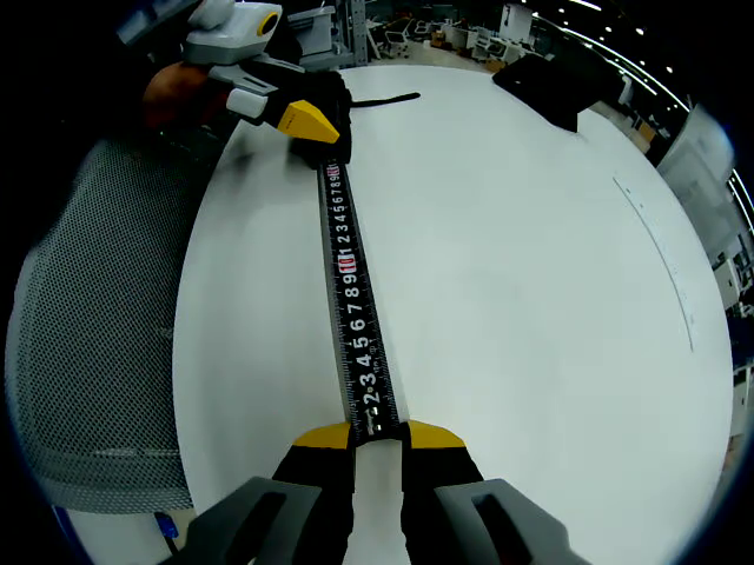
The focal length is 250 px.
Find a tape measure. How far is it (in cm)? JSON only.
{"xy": [359, 347], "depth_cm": 12.5}
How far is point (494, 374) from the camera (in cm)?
13.3
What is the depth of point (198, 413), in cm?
12.4
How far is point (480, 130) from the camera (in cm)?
22.5
